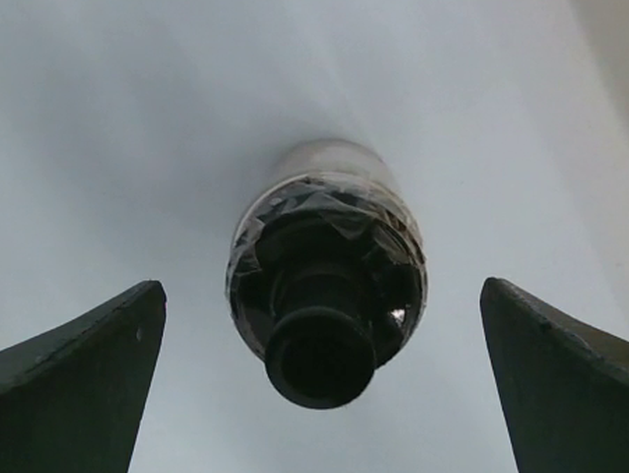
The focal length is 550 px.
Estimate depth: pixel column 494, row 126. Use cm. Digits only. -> 24
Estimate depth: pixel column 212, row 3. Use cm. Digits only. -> 23
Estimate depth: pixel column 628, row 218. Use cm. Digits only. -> 25
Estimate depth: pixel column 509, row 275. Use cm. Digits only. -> 26
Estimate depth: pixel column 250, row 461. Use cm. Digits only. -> 30
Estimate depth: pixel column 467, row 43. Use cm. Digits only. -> 23
